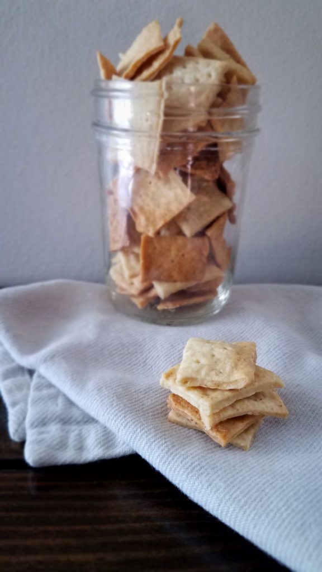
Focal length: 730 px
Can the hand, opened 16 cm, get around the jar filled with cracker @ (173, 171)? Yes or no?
Yes

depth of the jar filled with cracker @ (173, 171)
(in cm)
That's 37.3 cm.

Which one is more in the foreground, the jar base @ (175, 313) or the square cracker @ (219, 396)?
The square cracker is nearer the lens.

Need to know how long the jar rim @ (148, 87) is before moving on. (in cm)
Best guess, 8.3 cm.

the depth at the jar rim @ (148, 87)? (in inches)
It's about 14.0 in away.

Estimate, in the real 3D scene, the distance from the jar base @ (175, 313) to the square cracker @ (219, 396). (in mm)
They're about 109 mm apart.

